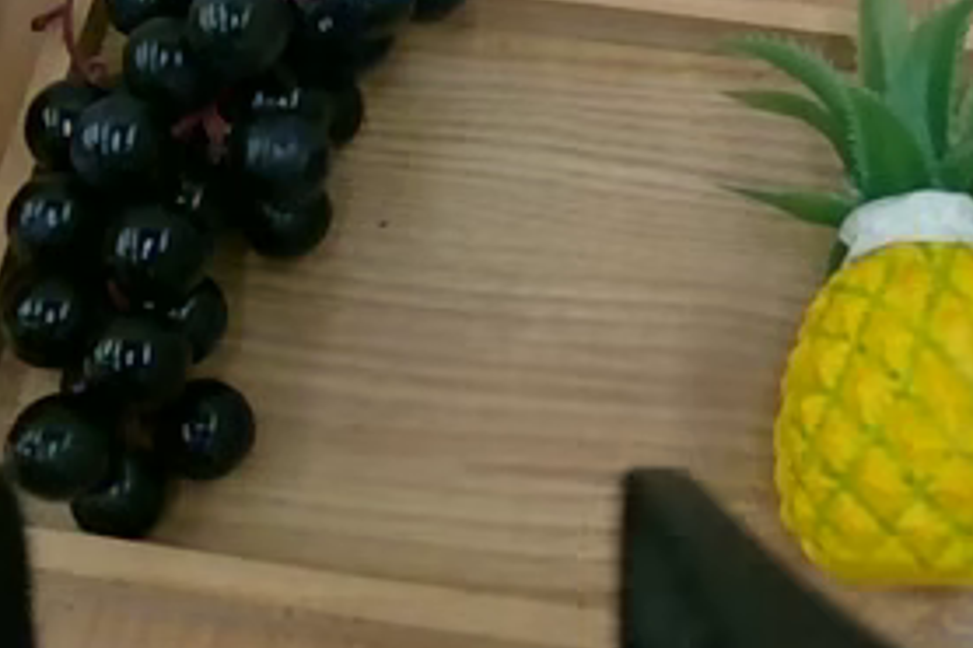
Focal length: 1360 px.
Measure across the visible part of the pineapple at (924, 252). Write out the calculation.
Real span ≈ 11.4 cm
Opposite edges: (908, 13), (947, 582)
Span in the image = sqrt((947 - 908)^2 + (582 - 13)^2) = 570 px
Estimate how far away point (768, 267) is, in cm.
31.6
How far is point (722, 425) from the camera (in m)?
0.297
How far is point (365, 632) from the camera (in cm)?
27.4
